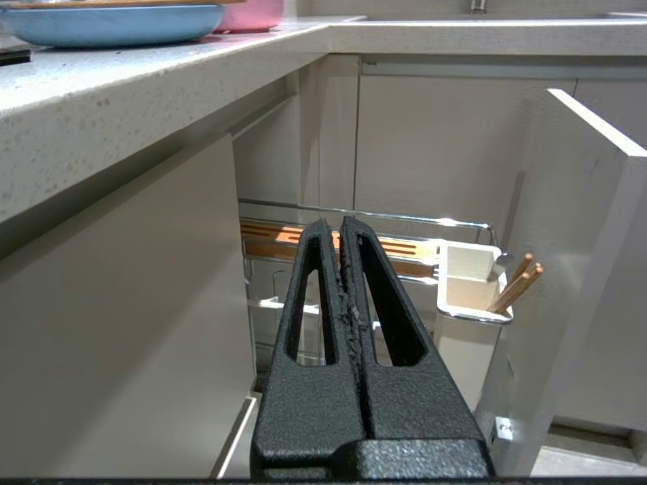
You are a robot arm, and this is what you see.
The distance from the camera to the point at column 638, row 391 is 34.7 inches.
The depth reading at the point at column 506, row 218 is 30.5 inches.
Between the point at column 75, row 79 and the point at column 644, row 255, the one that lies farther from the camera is the point at column 644, row 255.
